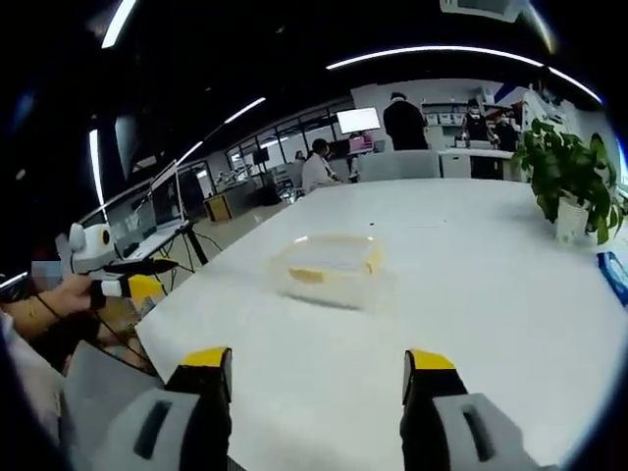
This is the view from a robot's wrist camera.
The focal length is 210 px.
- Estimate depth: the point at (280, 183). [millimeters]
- Somewhere near 4401 millimeters.
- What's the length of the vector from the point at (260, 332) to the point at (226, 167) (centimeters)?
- I'd say 597.5 centimeters.
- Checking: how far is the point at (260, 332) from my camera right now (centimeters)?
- Roughly 30.8 centimeters from the viewpoint.
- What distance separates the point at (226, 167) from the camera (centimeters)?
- Close to 515.4 centimeters.
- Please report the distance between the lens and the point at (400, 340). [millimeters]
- It's 232 millimeters away.
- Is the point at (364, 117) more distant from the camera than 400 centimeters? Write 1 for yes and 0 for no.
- 0
